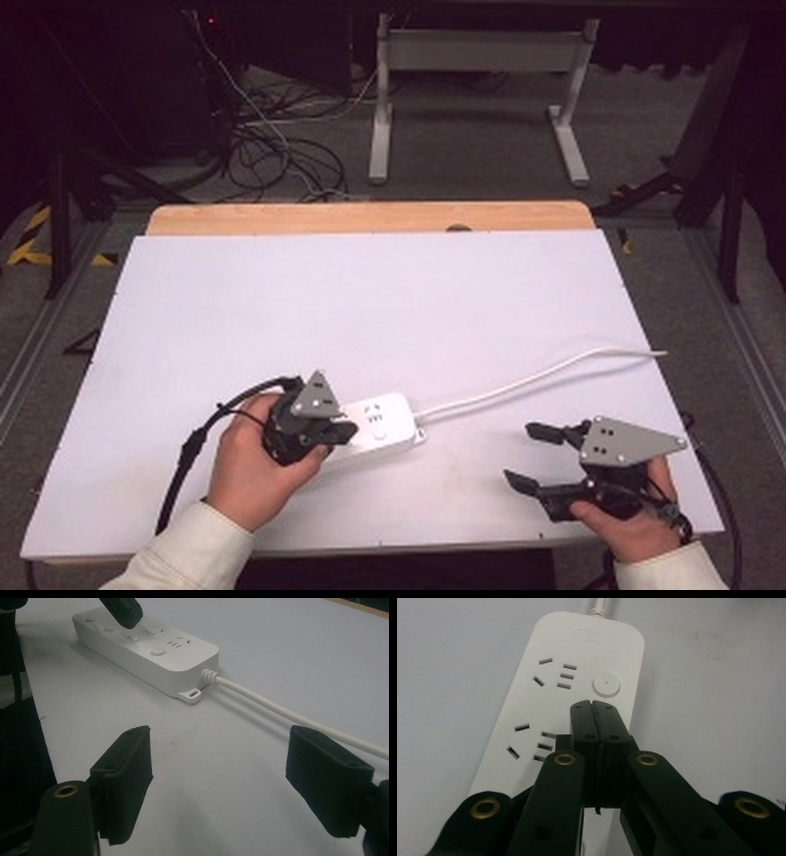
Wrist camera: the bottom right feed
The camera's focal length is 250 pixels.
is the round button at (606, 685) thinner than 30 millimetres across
yes

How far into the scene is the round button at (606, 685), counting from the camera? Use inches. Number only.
5.3

